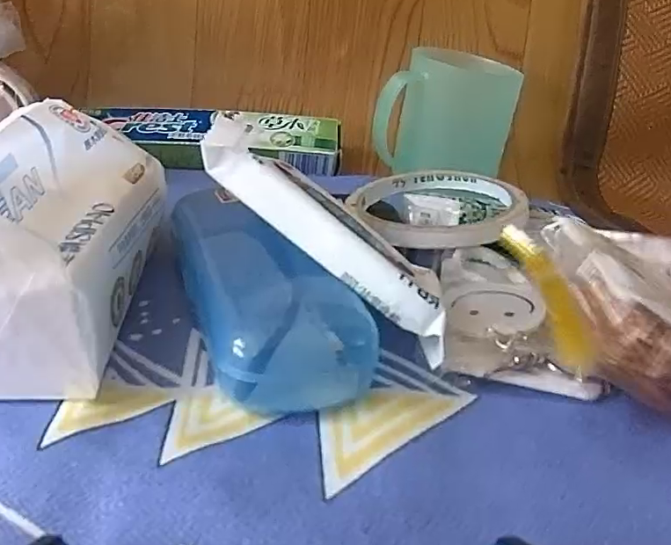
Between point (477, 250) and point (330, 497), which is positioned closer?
point (330, 497)

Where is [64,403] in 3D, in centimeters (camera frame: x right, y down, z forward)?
(-8.3, 3.8, 18.5)

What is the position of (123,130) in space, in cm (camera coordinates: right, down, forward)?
(-15.0, -10.7, 45.1)

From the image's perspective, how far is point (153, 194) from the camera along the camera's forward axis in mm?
267

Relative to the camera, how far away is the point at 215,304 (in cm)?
20.1

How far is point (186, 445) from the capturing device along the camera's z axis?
0.176 m

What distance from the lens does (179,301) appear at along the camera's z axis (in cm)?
25.4

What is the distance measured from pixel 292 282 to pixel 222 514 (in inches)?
3.18

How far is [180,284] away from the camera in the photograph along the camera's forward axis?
266 mm

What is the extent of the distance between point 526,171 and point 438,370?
341 millimetres

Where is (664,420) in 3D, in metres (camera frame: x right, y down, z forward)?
(0.121, 0.049, 0.213)

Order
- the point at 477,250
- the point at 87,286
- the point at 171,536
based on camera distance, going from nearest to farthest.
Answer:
the point at 171,536
the point at 87,286
the point at 477,250

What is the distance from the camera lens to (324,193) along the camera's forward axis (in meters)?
0.234

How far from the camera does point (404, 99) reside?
0.440 m

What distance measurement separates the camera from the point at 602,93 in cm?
48.8

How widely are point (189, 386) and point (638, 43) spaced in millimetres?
459

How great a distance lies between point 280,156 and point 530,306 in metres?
0.250

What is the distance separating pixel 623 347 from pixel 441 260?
11.7cm

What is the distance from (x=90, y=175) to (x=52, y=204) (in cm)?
2.9

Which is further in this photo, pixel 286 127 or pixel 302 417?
pixel 286 127

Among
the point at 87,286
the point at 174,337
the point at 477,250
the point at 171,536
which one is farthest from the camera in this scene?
the point at 477,250

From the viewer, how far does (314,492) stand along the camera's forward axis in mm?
165

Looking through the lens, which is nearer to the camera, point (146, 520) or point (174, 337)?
point (146, 520)
